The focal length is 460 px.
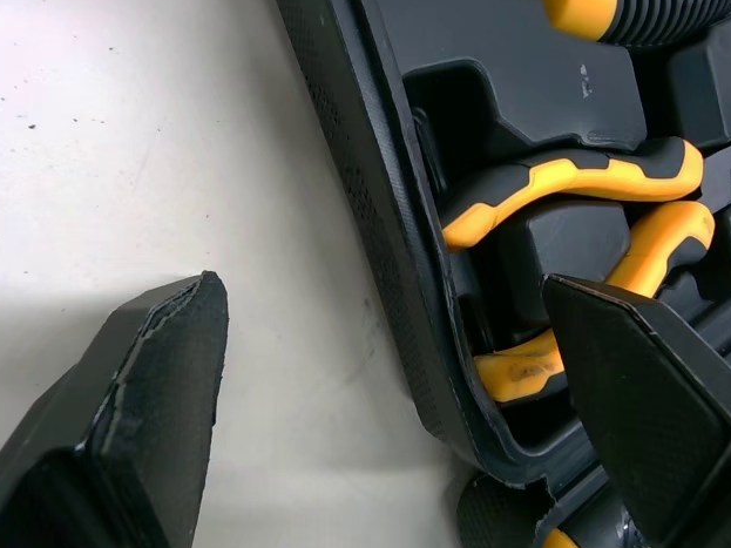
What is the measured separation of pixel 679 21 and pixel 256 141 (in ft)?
0.401

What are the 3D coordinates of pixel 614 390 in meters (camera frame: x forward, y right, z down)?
(0.076, 0.041, 0.019)

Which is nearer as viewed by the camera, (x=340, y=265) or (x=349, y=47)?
(x=349, y=47)

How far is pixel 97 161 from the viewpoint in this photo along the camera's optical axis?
0.300 feet

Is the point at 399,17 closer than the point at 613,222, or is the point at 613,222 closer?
the point at 399,17

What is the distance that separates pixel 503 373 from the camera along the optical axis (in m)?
0.103

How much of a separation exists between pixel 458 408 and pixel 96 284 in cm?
7.7

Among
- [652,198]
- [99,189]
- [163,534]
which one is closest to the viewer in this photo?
[163,534]

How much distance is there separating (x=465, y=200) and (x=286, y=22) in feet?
0.177

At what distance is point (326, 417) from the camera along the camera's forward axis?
0.380 ft

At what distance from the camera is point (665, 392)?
0.065 m

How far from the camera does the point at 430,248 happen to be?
0.086 meters

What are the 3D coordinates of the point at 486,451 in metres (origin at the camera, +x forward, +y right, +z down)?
(0.097, 0.025, 0.037)

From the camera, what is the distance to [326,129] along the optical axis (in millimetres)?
100

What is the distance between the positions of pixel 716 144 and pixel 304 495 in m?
0.158

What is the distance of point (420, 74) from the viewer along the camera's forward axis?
90mm

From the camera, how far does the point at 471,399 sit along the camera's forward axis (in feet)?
0.306

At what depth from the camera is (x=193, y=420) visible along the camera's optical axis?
7.4 cm

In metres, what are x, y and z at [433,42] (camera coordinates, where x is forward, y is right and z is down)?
(0.089, 0.013, -0.045)

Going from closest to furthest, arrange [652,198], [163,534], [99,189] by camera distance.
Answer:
[163,534] < [99,189] < [652,198]

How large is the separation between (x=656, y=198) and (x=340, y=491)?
4.56 inches

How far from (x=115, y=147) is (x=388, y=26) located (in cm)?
5.9
